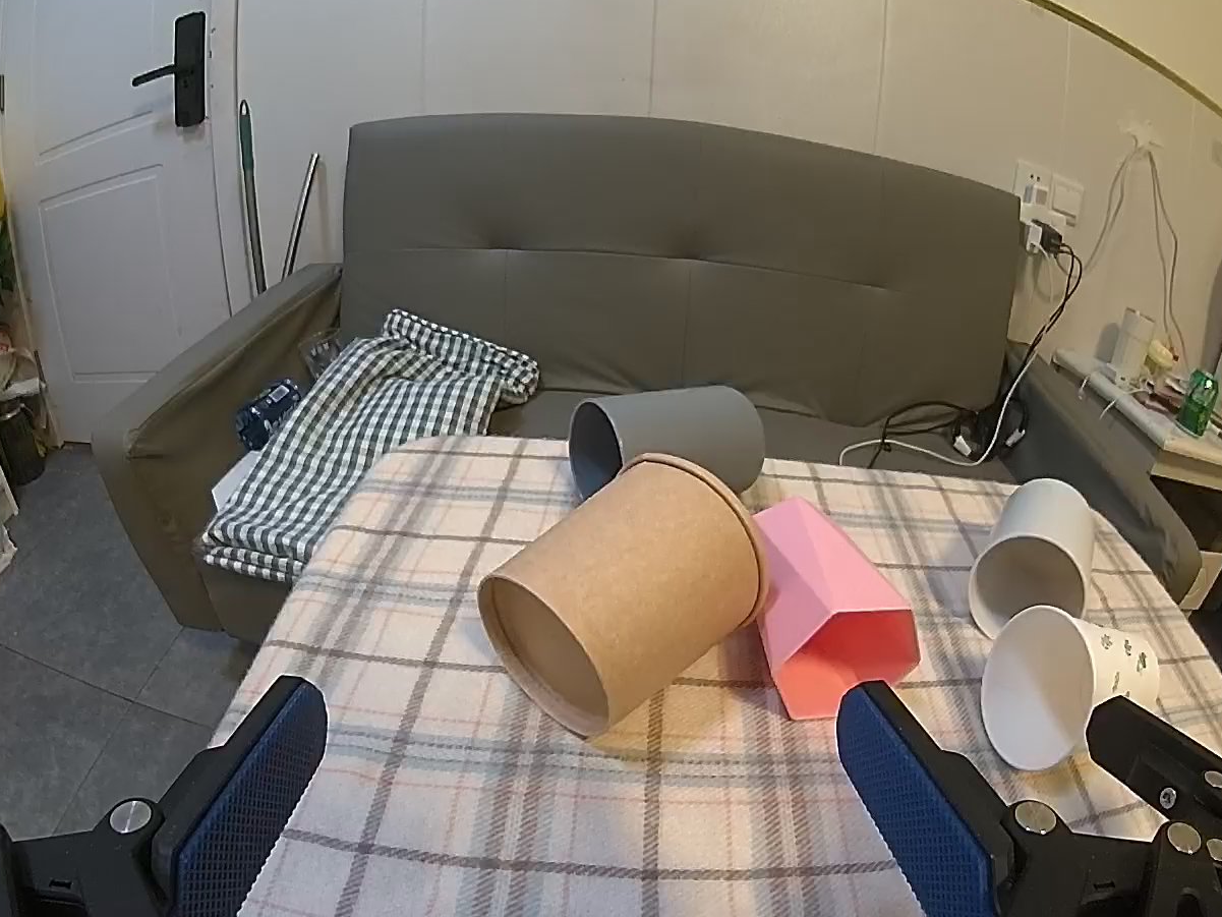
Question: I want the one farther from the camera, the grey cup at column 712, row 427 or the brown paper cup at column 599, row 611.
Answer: the grey cup

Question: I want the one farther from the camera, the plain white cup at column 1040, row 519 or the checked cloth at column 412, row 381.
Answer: the checked cloth

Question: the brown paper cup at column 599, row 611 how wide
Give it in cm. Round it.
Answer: 7 centimetres

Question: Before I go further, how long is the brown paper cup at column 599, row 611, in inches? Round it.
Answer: 5 inches

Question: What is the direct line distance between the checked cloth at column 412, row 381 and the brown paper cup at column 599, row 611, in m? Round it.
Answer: 0.70 metres

